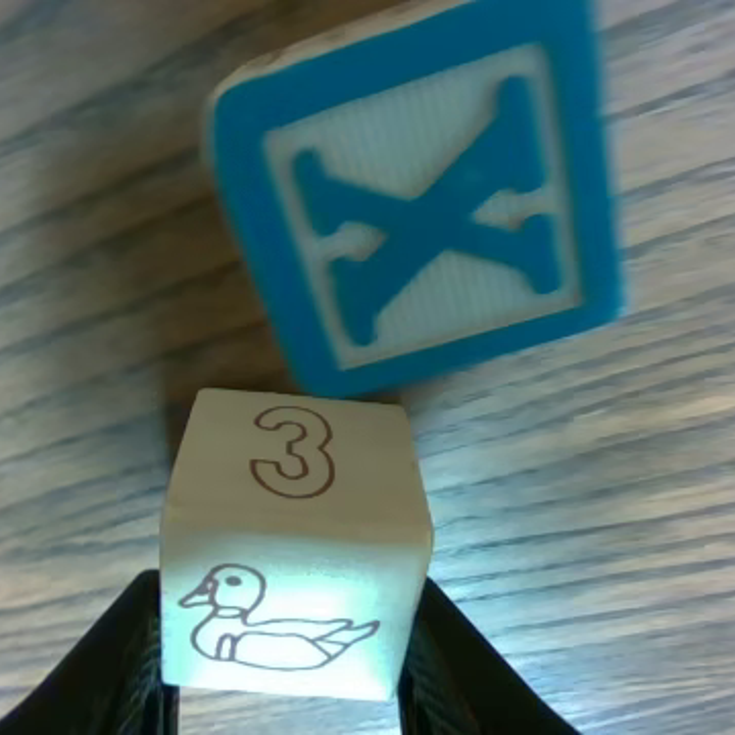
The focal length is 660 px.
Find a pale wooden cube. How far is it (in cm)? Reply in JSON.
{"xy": [297, 513], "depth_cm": 7.5}
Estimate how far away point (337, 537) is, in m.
0.074
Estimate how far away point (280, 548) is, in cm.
7.4
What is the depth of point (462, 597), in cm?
11.9
